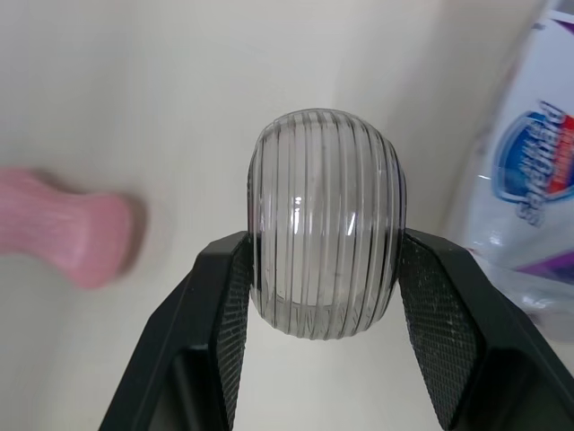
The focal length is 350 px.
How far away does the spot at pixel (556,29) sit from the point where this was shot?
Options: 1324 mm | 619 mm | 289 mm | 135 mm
135 mm
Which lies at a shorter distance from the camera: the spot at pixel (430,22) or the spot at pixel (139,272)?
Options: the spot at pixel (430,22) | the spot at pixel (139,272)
the spot at pixel (430,22)
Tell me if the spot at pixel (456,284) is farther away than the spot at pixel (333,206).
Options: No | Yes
No
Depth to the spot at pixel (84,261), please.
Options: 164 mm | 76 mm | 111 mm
164 mm
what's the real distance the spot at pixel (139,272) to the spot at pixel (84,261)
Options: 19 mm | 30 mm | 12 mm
30 mm
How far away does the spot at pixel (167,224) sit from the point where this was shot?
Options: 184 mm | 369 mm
184 mm
